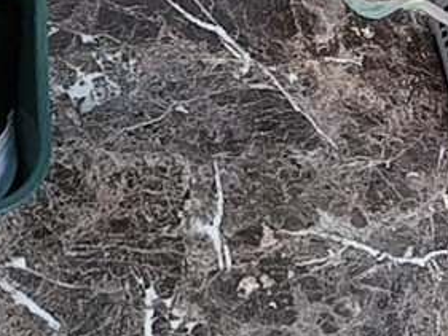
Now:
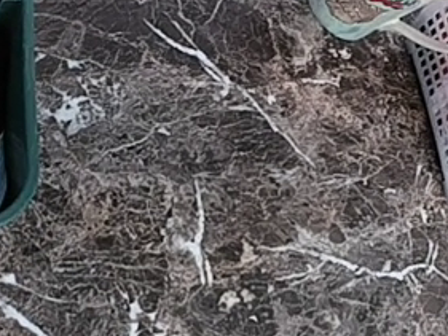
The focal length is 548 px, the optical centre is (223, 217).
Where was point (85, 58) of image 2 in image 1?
[100, 32]
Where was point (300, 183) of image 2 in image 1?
[322, 165]
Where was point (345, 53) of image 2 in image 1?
[367, 31]
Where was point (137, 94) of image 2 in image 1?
[154, 71]
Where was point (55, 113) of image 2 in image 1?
[68, 90]
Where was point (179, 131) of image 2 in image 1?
[198, 109]
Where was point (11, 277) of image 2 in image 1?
[22, 262]
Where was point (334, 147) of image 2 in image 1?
[356, 128]
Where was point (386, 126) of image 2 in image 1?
[409, 108]
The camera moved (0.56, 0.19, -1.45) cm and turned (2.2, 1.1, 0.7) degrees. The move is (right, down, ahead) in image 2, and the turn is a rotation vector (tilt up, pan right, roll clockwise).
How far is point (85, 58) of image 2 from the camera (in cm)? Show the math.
Same point in image 1: (100, 32)
Lens distortion: too large to triangulate
Depth by eye ≈ 34.7 cm
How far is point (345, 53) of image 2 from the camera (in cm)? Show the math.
Same point in image 1: (367, 31)
Lens distortion: too large to triangulate
Depth by eye ≈ 47.6 cm
